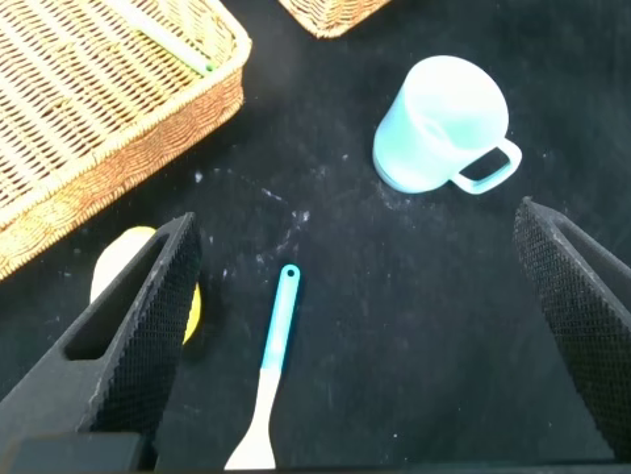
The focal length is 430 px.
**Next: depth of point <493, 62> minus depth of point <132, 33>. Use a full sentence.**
From the camera, point <493, 62> is more distant than point <132, 33> by 3.4 inches.

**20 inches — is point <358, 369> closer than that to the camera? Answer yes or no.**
Yes.

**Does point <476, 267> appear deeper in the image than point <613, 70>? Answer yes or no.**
No.

